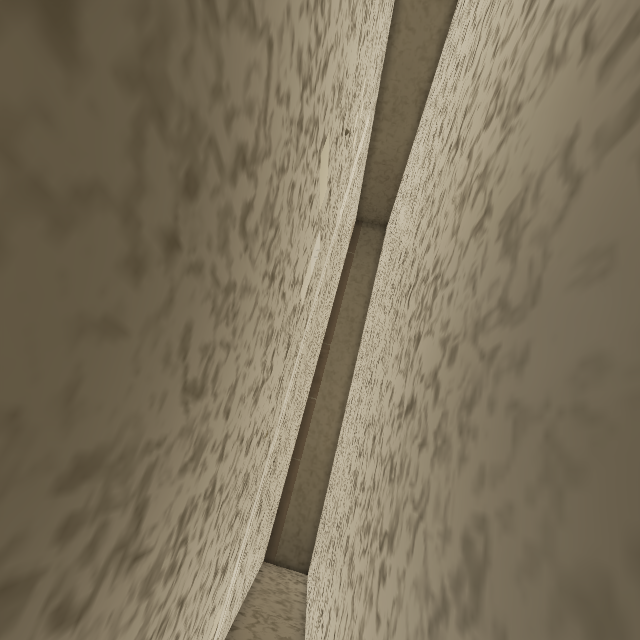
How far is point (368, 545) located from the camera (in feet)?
1.498

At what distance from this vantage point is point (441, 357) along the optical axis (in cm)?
33.9

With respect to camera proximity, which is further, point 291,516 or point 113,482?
point 291,516

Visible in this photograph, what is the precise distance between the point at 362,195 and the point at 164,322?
6.443 feet

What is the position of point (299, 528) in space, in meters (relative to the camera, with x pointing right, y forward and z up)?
(-0.092, 1.577, -0.934)

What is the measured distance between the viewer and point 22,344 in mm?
119

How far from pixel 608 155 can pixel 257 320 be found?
13.36 inches

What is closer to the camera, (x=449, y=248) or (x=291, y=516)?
(x=449, y=248)

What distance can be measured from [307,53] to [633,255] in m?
0.357

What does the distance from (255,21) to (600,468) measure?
30.0 cm

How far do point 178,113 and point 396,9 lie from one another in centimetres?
142.0

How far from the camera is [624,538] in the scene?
0.106 m

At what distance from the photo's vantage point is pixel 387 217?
6.957 feet

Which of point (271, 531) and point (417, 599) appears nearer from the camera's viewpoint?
point (417, 599)

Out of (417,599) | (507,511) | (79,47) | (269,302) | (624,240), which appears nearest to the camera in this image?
(79,47)

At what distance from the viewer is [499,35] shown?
1.414ft

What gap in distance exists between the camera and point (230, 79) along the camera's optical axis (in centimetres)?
21.4

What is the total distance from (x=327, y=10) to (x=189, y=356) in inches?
15.98

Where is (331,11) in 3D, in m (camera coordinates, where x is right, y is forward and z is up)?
(0.013, 0.407, 0.357)

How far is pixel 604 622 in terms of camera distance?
10.5 centimetres

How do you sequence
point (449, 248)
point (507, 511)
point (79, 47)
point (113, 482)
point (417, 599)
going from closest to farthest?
point (79, 47) → point (507, 511) → point (113, 482) → point (417, 599) → point (449, 248)

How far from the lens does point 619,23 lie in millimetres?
176

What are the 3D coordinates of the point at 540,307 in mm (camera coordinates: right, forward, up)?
(115, 184, 7)
